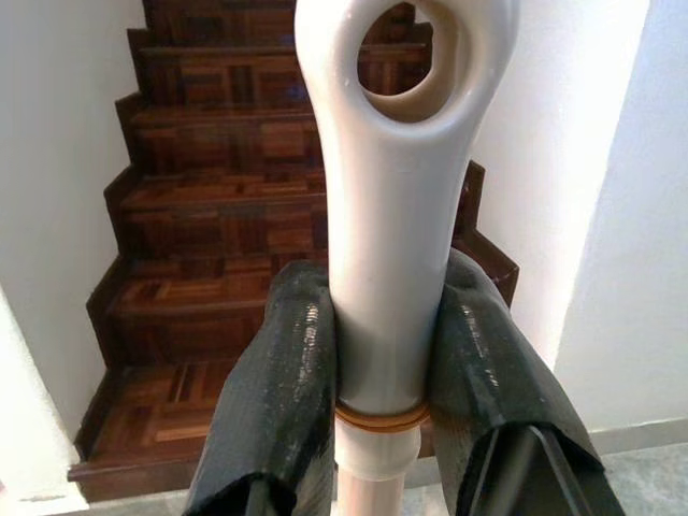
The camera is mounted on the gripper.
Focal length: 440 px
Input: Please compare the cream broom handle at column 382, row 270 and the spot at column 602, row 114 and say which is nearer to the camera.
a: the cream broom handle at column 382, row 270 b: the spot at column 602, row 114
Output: a: the cream broom handle at column 382, row 270
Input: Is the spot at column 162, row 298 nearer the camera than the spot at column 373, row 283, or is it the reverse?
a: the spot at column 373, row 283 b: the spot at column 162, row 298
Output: a: the spot at column 373, row 283
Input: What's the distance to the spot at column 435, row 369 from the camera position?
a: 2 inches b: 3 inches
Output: b: 3 inches
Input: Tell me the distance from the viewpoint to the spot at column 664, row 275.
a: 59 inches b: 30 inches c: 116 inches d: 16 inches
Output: b: 30 inches
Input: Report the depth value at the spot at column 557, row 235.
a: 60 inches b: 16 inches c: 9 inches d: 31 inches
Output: d: 31 inches
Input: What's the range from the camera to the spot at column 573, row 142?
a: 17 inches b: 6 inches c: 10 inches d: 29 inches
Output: d: 29 inches
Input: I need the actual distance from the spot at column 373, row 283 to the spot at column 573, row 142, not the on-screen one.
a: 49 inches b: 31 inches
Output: b: 31 inches
